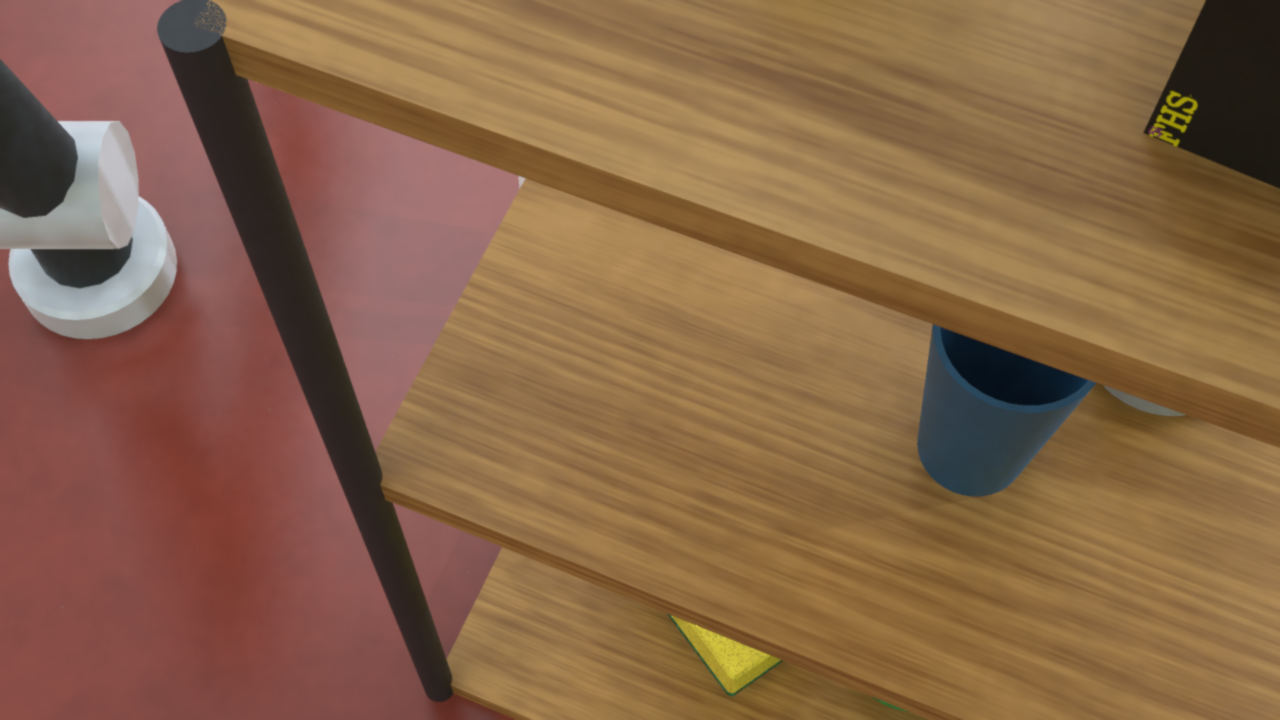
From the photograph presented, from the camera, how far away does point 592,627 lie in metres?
1.00

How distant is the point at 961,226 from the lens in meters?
0.41

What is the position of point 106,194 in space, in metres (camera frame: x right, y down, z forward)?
(-0.339, -0.105, 1.016)

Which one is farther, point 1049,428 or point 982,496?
point 982,496

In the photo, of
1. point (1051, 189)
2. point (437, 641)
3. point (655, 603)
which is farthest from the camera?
point (437, 641)

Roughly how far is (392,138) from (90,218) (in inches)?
10.24

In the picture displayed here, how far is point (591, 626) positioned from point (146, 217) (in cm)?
43.0

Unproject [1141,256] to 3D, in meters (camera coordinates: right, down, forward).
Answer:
(0.127, -0.026, 0.407)

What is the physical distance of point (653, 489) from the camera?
0.71 meters

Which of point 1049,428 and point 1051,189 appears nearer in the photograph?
point 1051,189

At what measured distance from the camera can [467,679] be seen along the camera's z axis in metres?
0.98

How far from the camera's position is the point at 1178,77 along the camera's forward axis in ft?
1.32

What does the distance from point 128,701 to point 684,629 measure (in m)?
0.35

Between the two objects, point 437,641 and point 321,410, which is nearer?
point 321,410

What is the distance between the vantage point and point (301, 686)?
100.1 centimetres

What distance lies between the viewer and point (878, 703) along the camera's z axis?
97.9 cm

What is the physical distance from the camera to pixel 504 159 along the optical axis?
0.43 metres

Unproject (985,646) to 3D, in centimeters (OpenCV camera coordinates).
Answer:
(14.6, 12.1, 67.7)

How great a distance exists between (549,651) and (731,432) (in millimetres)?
323

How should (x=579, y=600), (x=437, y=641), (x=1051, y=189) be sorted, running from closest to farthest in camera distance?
(x=1051, y=189), (x=437, y=641), (x=579, y=600)

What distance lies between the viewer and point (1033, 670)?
672mm

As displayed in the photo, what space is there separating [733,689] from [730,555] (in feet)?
0.97

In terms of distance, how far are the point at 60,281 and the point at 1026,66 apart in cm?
82.6
